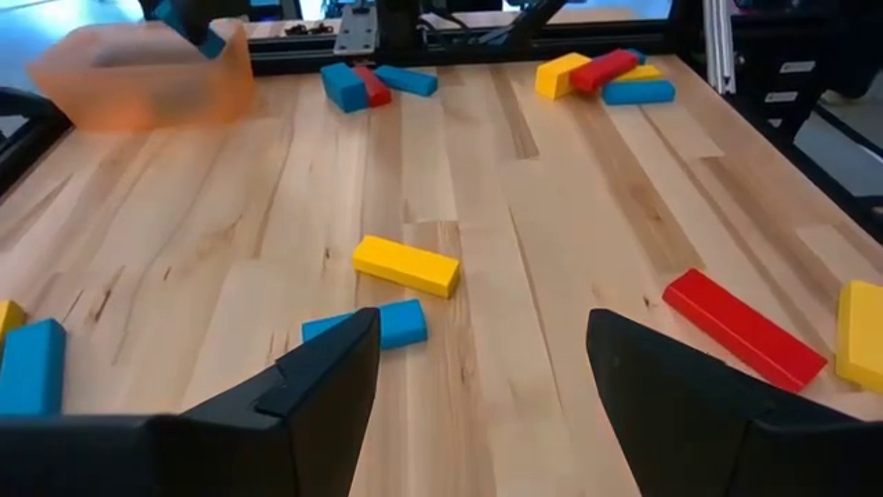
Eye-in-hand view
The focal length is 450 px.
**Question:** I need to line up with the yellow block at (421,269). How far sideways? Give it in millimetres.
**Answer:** 27mm left

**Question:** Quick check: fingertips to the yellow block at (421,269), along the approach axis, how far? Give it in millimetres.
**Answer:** 189mm

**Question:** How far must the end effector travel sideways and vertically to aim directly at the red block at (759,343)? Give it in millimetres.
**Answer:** 176mm right / 85mm down

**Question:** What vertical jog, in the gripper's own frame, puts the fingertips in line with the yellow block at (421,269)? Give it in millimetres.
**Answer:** 60mm down

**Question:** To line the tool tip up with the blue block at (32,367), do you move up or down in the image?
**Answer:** down

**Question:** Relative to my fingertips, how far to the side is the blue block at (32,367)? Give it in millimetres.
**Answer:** 252mm left

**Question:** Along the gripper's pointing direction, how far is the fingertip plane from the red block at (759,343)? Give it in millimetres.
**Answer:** 134mm

